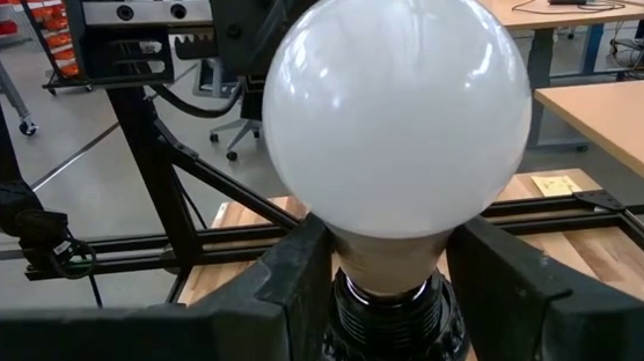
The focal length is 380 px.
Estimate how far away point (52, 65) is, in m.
3.473
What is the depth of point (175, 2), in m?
0.153
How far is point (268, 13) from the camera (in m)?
0.145
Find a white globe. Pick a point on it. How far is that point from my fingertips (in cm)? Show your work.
Where the fingertips would meet: pixel (390, 228), depth ≈ 10.9 cm
White globe: pixel (397, 97), depth ≈ 6.8 cm
Forward = object depth - fingertip depth = 6.8 - 10.9 = -4.1 cm
Right of the fingertips ≈ -0.3 cm
Down from the fingertips ≈ -3.1 cm
Distance = √(forward² + right² + down²) = √((-4.1)² + (-0.3)² + (-3.1)²) = 5.1 cm
